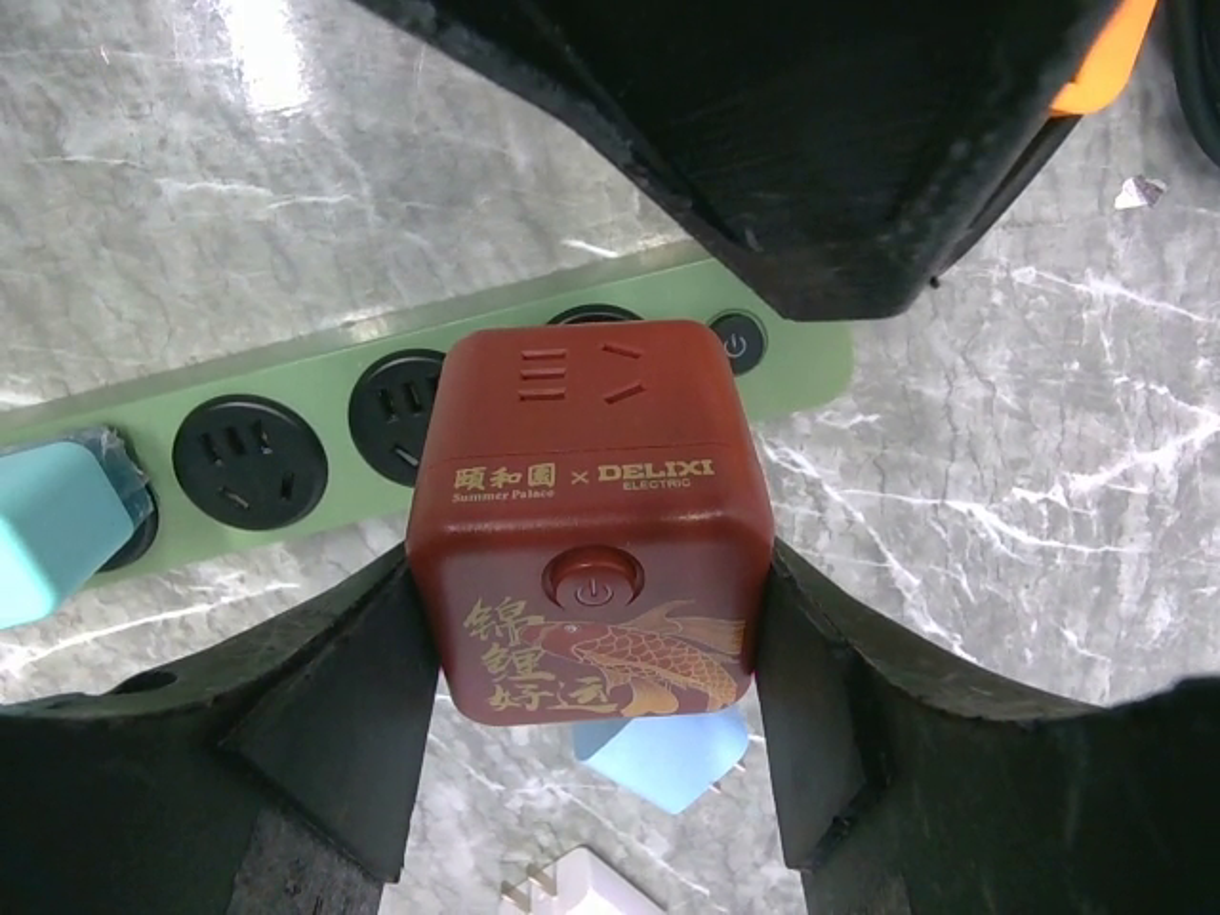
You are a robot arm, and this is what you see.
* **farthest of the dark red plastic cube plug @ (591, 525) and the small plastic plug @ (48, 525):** small plastic plug
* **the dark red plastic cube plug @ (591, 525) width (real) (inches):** 2.2
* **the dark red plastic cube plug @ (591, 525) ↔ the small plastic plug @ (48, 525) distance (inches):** 4.6
